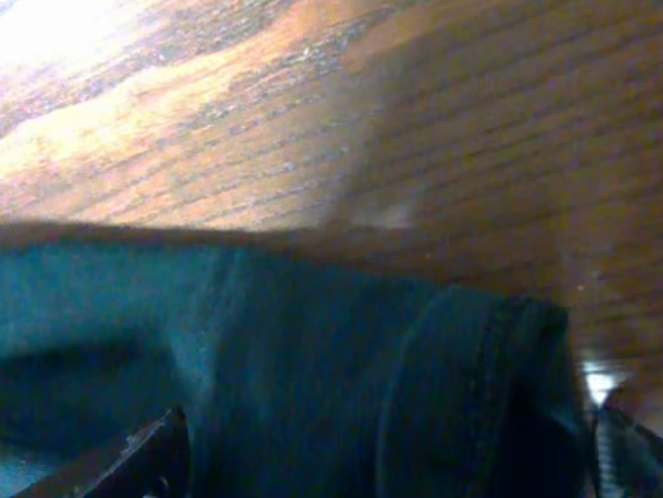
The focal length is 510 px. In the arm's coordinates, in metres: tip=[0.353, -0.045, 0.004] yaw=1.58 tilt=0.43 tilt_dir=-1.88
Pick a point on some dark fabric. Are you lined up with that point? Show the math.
Dark fabric: at (338, 372)
Spot straight below the gripper: (410, 421)
Offset right in the image ≈ -0.018 m
Offset up in the image ≈ 0.005 m
Image right, in the arm's axes = (cos(yaw), sin(yaw)) = (cos(1.58), sin(1.58)) = (-0.009, 1.000)
Image up, in the arm's axes = (-sin(yaw), cos(yaw)) = (-1.000, -0.009)
Move = offset right × image right + offset up × image up = -0.018 × (-0.009, 1.000) + 0.005 × (-1.000, -0.009) = (-0.005, -0.018) m
Goal = tip + move = (0.353, -0.045) + (-0.005, -0.018) = (0.348, -0.063) m
Length of the move = √((-0.005)² + (-0.018)²) = 0.019 m
Lined up (within 0.02 m)? 0.019 < 0.02, so yes
